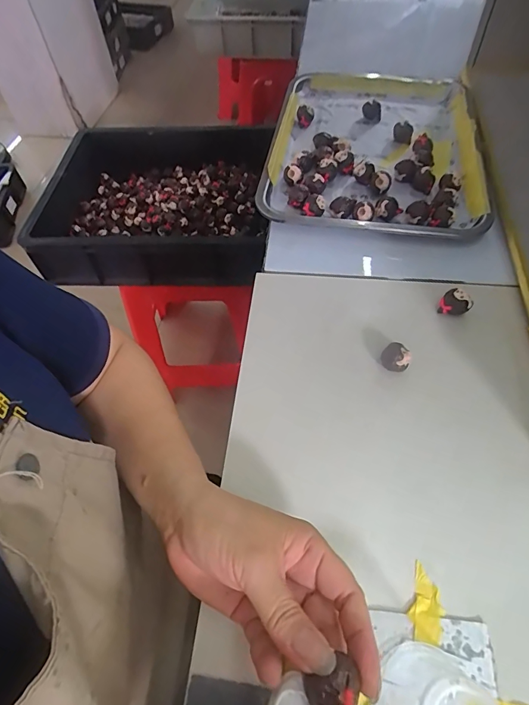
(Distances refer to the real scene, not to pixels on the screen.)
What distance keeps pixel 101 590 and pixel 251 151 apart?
0.93 meters

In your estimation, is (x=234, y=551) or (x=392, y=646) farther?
(x=392, y=646)

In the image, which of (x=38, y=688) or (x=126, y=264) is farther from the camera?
(x=126, y=264)

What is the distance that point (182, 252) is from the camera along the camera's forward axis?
740mm

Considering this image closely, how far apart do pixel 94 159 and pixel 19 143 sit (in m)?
1.50

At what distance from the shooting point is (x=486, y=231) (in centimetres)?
44.2

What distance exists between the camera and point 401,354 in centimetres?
34.5

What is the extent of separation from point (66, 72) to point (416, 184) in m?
2.12

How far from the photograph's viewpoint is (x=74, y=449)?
24.1 centimetres

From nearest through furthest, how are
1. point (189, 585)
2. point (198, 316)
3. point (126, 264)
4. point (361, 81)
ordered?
point (189, 585), point (361, 81), point (126, 264), point (198, 316)

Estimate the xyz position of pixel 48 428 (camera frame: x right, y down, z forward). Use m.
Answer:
(-0.122, 0.043, 0.231)

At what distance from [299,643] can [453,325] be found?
0.30 meters

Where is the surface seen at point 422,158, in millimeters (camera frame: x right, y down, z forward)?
(193, -237, 497)

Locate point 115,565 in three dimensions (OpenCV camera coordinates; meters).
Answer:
(-0.088, 0.127, 0.241)

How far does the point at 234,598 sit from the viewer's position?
0.23 m

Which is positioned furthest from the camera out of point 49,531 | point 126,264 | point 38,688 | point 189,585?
point 126,264

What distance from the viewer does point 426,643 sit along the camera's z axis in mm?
250

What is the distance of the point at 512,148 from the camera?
1.744 ft

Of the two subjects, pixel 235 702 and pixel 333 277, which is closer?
pixel 235 702

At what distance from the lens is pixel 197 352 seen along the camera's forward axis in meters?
1.42

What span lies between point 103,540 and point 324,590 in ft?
0.43

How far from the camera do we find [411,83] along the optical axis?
65.2 centimetres
